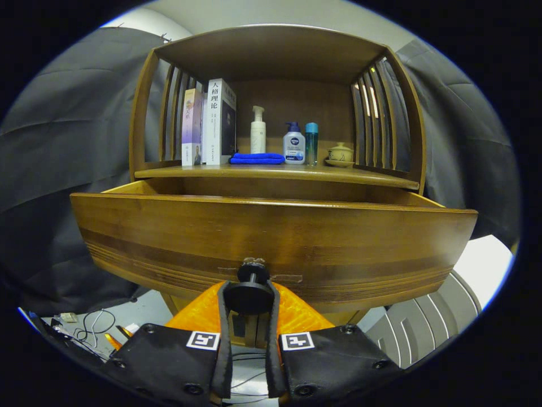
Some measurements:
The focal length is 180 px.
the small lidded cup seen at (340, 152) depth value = 0.49 meters
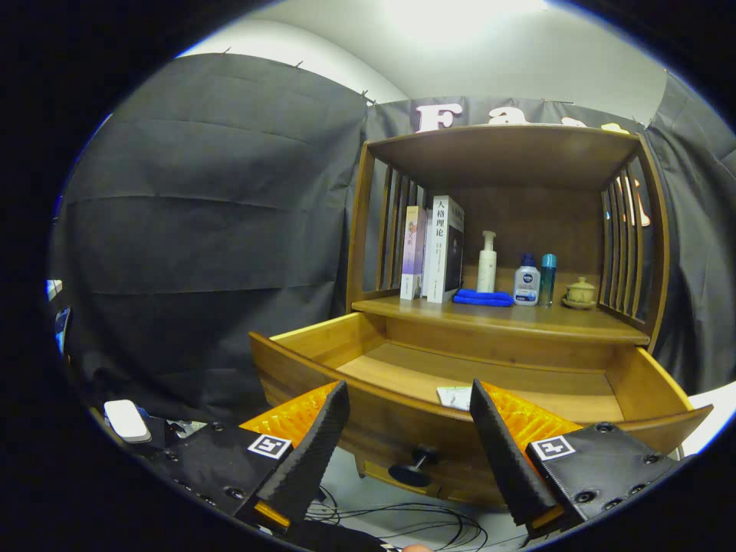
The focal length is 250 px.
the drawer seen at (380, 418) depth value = 0.18 meters
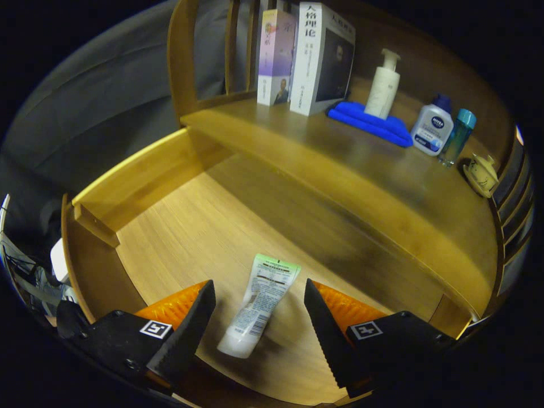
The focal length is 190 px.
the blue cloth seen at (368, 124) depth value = 0.22 meters
